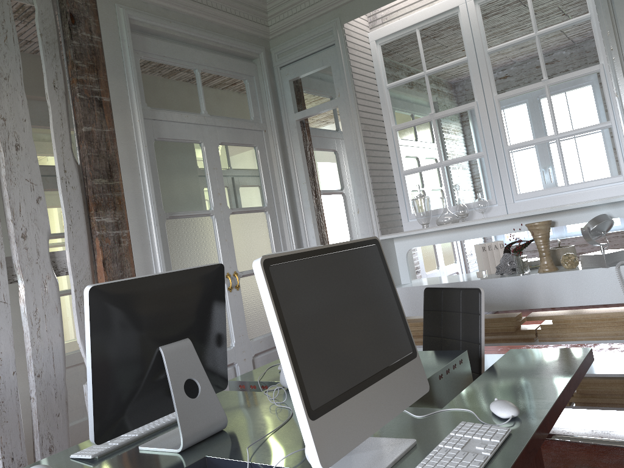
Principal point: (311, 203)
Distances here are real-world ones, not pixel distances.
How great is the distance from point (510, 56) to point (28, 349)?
3.09m

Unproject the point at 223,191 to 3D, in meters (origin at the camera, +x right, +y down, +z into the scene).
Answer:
(-0.56, -0.08, 3.45)

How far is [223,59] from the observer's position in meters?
3.66

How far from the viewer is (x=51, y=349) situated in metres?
2.42

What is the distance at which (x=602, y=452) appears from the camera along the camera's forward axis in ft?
8.58

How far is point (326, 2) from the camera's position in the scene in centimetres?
364

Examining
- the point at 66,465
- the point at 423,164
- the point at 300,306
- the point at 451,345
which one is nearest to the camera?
the point at 300,306

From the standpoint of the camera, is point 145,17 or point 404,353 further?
point 145,17

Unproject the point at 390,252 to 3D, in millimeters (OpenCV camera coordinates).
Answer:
(528, 329, 3636)

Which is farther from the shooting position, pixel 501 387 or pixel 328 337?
pixel 501 387

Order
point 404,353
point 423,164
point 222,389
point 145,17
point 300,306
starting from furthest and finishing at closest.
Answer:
point 423,164
point 145,17
point 222,389
point 404,353
point 300,306

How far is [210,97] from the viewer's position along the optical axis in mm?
3531

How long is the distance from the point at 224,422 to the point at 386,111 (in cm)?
275

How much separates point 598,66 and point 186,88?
243 cm

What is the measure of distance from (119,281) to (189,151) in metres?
1.93

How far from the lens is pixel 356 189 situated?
364 centimetres

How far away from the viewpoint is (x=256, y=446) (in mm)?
1402

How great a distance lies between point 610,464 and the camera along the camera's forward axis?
2.48 meters

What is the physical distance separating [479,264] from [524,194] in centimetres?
53

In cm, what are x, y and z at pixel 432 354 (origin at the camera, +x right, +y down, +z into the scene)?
(46, 58, 207)

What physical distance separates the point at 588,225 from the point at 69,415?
145 inches

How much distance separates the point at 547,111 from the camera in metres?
3.25
